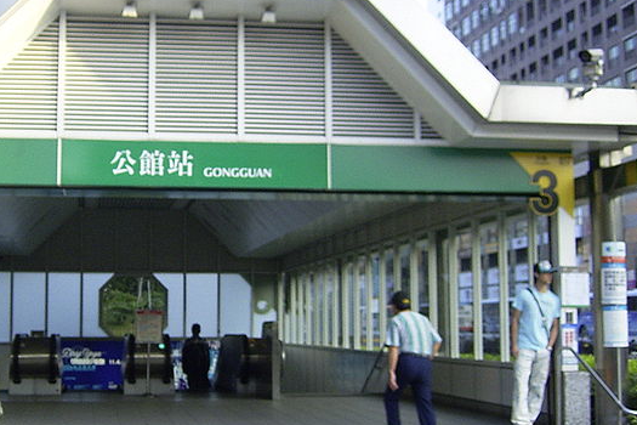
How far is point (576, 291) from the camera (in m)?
11.023
